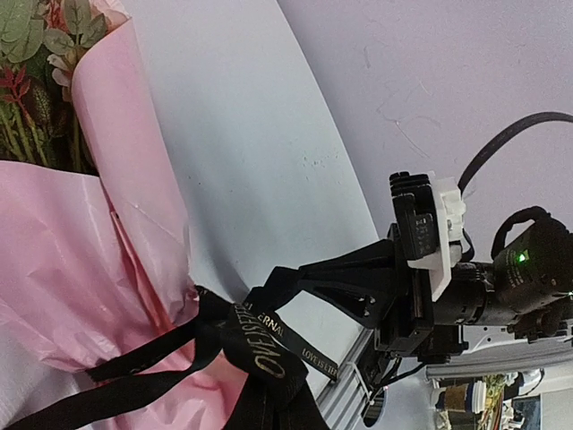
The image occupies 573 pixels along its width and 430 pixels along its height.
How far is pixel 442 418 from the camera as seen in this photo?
0.64 m

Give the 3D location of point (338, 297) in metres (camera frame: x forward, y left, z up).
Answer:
(0.239, -0.049, -0.072)

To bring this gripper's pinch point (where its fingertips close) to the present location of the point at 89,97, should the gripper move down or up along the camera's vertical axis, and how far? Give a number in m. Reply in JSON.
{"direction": "up", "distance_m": 0.117}

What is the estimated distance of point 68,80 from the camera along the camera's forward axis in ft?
0.57

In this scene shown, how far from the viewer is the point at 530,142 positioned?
0.41 metres

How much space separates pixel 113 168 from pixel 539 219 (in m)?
0.28

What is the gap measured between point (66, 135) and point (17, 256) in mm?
91

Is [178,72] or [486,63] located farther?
[486,63]

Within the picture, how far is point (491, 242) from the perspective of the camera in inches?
19.77

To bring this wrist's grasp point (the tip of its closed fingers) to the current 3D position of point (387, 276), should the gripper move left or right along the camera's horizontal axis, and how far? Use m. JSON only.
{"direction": "right", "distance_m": 0.078}

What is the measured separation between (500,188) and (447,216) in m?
0.45

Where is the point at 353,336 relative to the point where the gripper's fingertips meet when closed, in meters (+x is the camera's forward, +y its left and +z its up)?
(0.355, -0.118, -0.151)

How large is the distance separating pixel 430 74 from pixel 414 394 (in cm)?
68.1

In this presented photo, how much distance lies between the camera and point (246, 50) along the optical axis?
424mm

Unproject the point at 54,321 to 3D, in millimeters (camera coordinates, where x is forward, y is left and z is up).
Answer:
(150, 144, -72)

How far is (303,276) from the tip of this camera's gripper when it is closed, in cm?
14.3

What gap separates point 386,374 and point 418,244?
413 millimetres

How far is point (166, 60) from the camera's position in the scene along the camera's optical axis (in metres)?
0.31

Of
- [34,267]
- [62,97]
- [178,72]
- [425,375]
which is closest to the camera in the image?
[34,267]

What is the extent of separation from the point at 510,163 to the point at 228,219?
0.50m

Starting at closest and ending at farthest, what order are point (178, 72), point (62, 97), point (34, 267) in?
point (34, 267)
point (62, 97)
point (178, 72)

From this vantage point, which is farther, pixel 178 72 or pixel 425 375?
pixel 425 375

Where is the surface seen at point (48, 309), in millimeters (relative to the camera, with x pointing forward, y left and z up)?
(148, 145, -63)

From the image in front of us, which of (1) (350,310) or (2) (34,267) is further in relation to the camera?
(1) (350,310)

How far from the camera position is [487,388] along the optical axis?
2.328 feet

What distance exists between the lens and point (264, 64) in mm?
452

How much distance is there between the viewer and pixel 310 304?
1.283 feet
